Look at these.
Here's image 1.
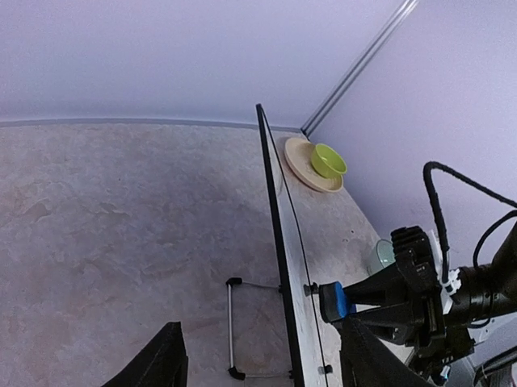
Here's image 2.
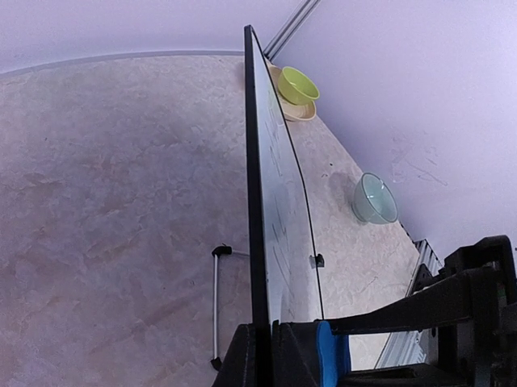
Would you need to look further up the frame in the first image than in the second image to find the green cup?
No.
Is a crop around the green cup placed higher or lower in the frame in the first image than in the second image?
Lower.
